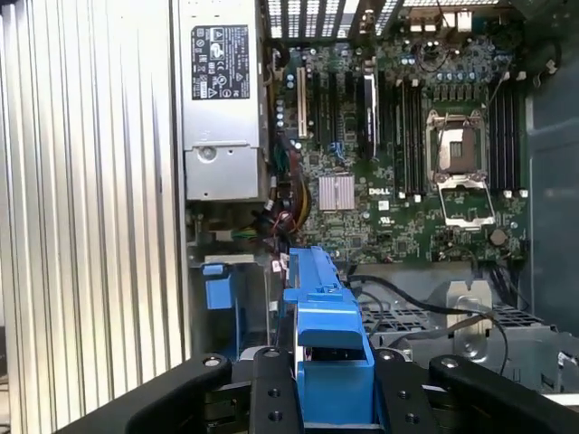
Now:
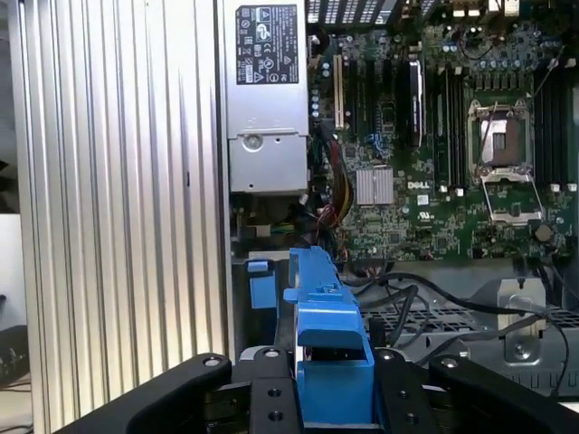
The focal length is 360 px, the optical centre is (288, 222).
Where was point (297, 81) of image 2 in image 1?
[248, 97]
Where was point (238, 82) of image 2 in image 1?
[193, 98]
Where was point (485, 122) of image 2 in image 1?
[442, 131]
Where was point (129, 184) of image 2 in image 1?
[104, 191]
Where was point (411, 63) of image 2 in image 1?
[365, 77]
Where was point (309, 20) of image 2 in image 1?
[272, 34]
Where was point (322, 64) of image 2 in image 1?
[286, 76]
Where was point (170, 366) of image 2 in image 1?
[143, 365]
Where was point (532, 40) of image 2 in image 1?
[486, 53]
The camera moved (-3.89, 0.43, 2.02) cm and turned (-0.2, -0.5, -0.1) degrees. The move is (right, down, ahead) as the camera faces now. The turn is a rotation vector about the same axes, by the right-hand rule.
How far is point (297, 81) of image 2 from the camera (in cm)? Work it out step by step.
In image 1: (248, 97)
Lens distortion: small
With the camera's turn undone = (248, 97) rotated by (0.2, 0.5, 0.1) degrees = (251, 96)
Disparity in x = 251 − 297 = -46 px
Pixels from centre = 251 − 288 = -37 px
Depth = (focal length × move right − pixels from centre × move ahead) / disparity = (360 × (-3.89) − (-37) × 2.02) / (-46) = (-1400.4 − (-74.74)) / (-46) = -1325.66 / (-46) = 28.8 cm
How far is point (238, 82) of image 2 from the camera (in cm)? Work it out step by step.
In image 1: (193, 98)
Lens distortion: small
With the camera's turn undone = (193, 98) rotated by (0.2, 0.5, 0.1) degrees = (196, 97)
Disparity in x = 196 − 238 = -42 px
Pixels from centre = 196 − 288 = -92 px
Depth = (focal length × move right − pixels from centre × move ahead) / disparity = (360 × (-3.89) − (-92) × 2.02) / (-42) = (-1400.4 − (-185.84)) / (-42) = -1214.56 / (-42) = 28.9 cm
